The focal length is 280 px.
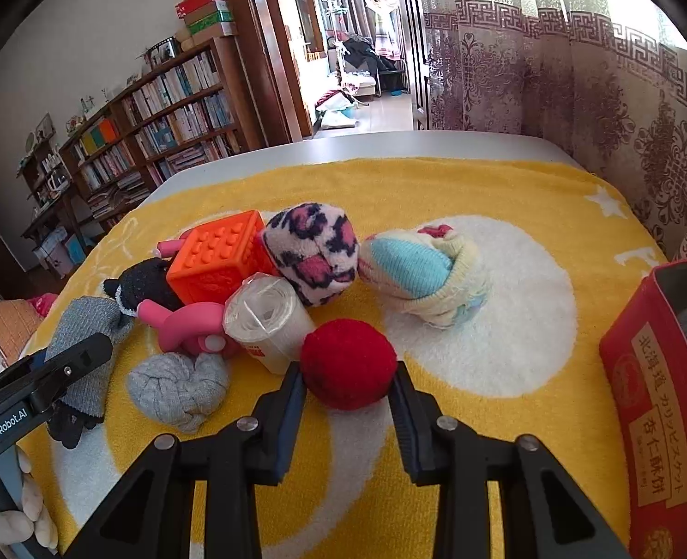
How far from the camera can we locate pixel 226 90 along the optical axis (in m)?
1.103

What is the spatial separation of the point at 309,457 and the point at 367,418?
0.033 metres

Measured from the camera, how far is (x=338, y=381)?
0.333ft

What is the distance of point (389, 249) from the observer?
0.401 feet

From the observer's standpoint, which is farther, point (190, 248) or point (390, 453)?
point (190, 248)

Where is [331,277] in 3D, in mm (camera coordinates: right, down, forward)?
(-5, -1, 126)

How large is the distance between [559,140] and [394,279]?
461 millimetres

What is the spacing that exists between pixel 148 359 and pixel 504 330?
18.9cm

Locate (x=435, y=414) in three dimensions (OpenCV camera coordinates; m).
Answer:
(0.030, 0.043, 0.080)

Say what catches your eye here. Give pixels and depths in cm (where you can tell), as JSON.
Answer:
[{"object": "yellow towel", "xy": [513, 189], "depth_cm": 23.9}, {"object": "red ball", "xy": [347, 370], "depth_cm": 10.1}, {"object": "red tin", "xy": [652, 397]}]

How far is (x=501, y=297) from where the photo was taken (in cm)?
15.5

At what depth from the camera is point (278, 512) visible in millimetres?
92

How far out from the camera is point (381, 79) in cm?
345.0

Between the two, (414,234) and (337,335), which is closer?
(337,335)

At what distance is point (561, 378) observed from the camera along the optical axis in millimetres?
110

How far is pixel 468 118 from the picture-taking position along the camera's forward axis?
1.366ft

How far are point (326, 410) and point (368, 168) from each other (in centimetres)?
26.8

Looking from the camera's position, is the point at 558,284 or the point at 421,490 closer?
the point at 421,490
